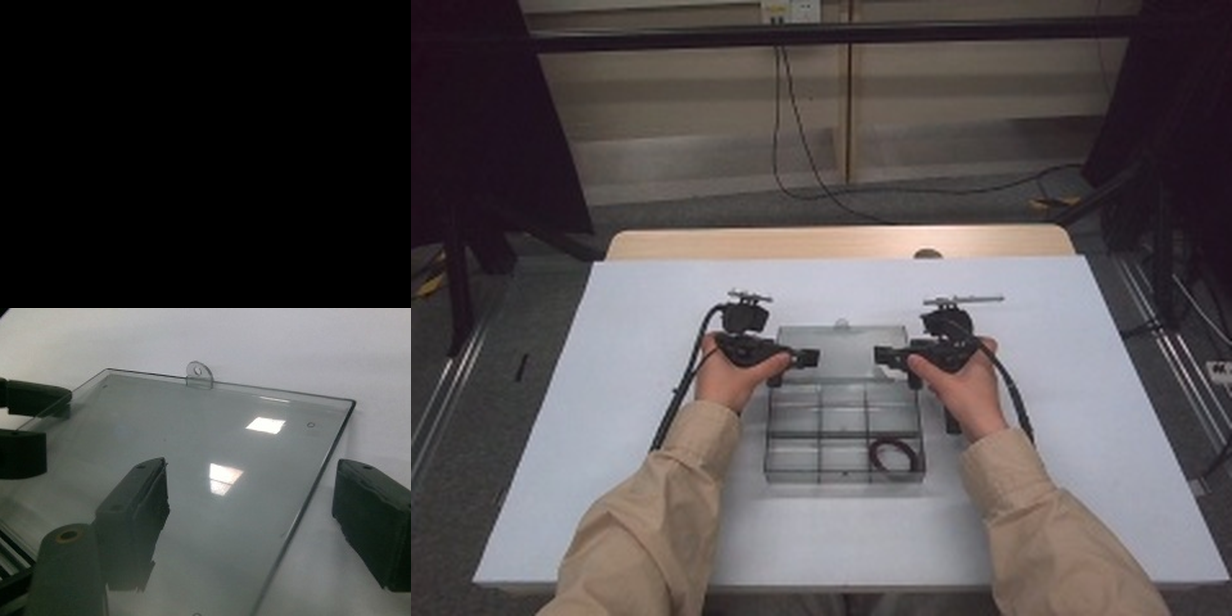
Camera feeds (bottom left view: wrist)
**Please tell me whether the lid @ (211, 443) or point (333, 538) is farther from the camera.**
The lid @ (211, 443).

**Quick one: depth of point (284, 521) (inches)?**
Its depth is about 4.5 in.

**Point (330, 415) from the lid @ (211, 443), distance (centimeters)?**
Approximately 6.1 cm.

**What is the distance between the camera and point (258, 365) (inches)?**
Estimated at 6.4 in.

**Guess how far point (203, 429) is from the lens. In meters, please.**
Around 0.156 m.

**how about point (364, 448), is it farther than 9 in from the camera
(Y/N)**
N.

